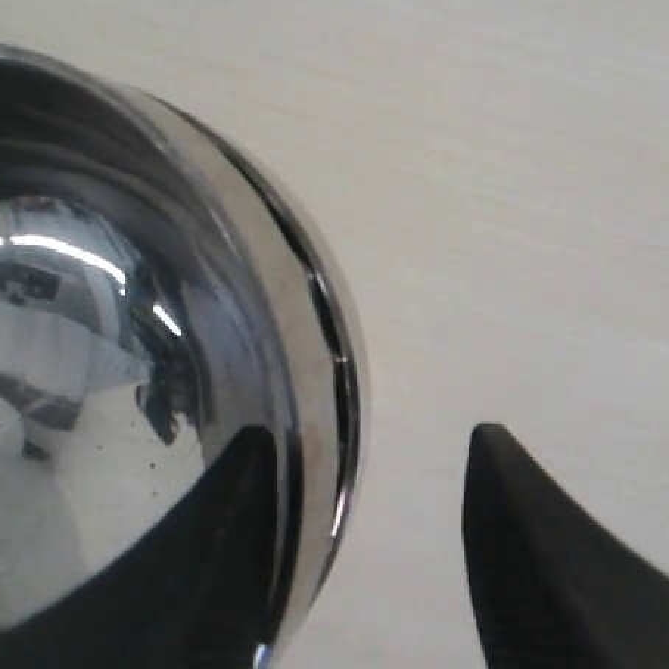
Within 5cm, is the end effector aimed at the plain steel bowl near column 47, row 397?
Options: No | Yes
No
